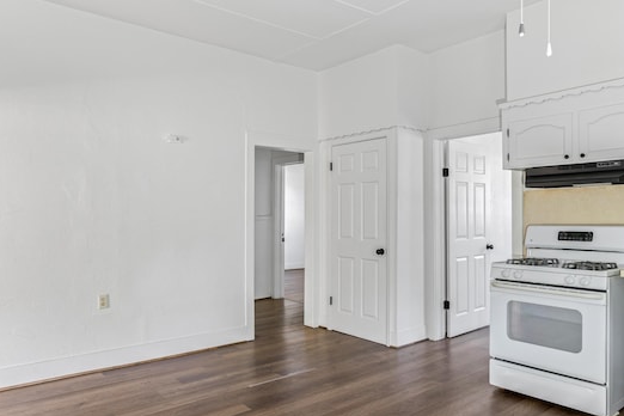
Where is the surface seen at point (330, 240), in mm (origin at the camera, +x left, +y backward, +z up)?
(-212, -5142, -370)

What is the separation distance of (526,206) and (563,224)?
34 cm

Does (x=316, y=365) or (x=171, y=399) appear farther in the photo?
(x=316, y=365)

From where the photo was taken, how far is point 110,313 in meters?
3.92

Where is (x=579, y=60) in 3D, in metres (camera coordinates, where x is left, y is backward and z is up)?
(-1.96, -3.29, 1.08)

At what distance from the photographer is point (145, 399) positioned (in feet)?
10.6

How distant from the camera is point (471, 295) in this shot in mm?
4878

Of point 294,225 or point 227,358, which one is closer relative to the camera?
point 227,358

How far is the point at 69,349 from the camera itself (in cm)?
372

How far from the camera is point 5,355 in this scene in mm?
3453

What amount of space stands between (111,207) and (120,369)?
4.46 ft

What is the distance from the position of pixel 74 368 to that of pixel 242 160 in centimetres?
234

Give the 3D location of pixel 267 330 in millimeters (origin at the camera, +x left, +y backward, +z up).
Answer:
(495, -5103, -1364)

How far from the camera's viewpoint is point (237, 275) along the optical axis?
466cm

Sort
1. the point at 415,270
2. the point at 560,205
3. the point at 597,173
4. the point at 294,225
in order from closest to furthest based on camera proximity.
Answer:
the point at 597,173, the point at 560,205, the point at 415,270, the point at 294,225

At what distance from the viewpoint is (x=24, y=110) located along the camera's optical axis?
3585 millimetres

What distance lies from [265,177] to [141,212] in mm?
3141

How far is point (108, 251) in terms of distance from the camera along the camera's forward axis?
392cm

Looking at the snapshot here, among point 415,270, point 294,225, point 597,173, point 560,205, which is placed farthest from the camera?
point 294,225

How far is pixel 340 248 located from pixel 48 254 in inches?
108

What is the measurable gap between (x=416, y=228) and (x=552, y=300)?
179 cm

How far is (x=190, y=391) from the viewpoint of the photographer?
132 inches

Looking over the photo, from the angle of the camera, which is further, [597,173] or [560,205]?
[560,205]
